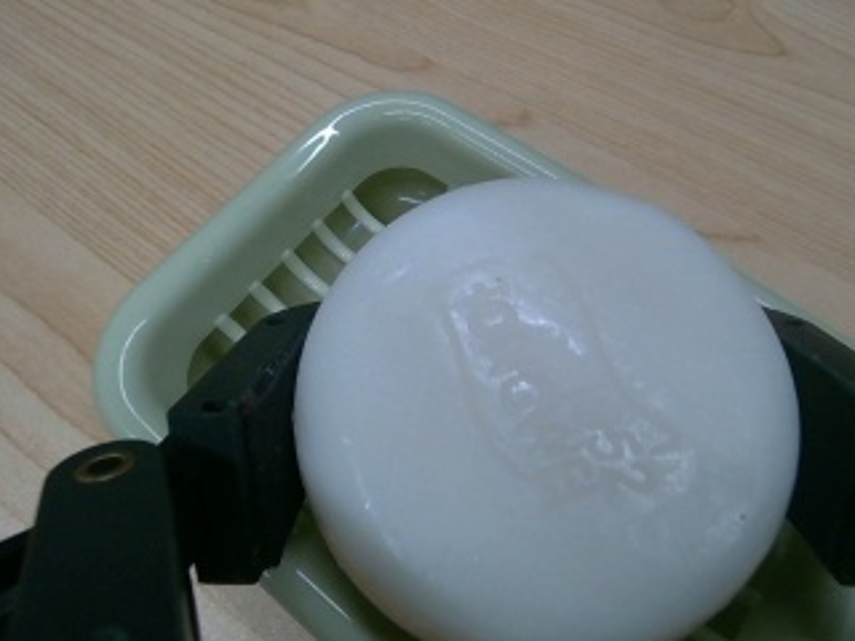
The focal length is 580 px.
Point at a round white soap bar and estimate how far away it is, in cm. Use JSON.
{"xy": [546, 420], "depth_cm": 6.4}
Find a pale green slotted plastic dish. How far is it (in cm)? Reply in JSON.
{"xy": [396, 148], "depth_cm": 11.8}
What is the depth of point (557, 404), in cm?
6.5
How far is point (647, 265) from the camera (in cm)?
7.3
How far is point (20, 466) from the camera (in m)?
0.119
